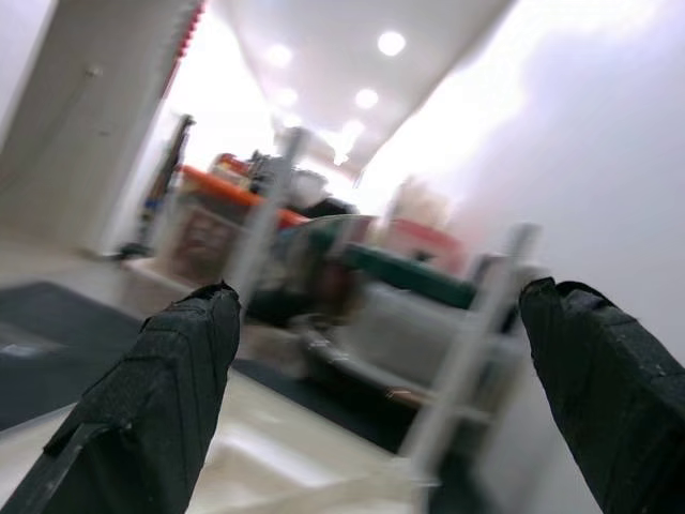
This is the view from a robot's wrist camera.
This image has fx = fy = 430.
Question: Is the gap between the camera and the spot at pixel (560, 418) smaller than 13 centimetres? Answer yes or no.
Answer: Yes.

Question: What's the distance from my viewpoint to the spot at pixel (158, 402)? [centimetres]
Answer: I'd say 6.5 centimetres.

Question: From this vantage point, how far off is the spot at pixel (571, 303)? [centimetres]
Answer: That's 8.3 centimetres.

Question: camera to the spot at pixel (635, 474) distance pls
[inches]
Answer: Around 2.6 inches.

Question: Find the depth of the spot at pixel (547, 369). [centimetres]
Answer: Maybe 9.0 centimetres.

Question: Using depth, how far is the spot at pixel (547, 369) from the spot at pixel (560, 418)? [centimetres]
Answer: It comes to 1.0 centimetres.

